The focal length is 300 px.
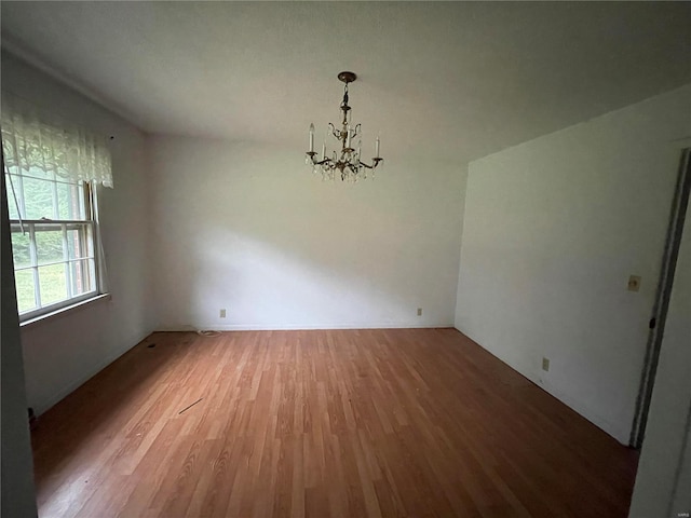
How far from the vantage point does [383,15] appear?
128cm

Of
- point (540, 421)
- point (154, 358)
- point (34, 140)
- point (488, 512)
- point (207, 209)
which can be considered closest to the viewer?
point (488, 512)

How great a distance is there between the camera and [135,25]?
4.59 ft

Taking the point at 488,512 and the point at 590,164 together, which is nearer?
the point at 488,512

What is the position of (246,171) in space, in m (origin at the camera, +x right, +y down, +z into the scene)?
(-1.20, -1.06, 3.58)

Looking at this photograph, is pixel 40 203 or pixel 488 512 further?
pixel 40 203

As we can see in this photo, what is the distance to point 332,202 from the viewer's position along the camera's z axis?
3.78m

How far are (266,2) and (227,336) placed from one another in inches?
132

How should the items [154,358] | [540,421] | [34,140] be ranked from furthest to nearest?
[154,358], [540,421], [34,140]

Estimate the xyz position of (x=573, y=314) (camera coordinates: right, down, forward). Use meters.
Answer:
(1.86, 0.45, 2.40)

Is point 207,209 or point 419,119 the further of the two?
point 207,209

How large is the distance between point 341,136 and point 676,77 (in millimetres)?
1909

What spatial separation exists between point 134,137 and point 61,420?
2.67m

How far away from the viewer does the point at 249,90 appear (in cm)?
204

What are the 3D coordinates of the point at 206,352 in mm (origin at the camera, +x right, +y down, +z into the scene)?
(-1508, 1015, 3211)

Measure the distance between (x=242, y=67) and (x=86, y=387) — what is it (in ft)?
9.12

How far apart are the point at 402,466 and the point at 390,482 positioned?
146mm

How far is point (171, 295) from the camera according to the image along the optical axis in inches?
144

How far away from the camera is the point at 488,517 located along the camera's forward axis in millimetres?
1486

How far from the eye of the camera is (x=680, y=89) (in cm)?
174

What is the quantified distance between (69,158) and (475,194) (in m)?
4.04

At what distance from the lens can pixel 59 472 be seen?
1667mm

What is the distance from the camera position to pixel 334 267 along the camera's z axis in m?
3.89
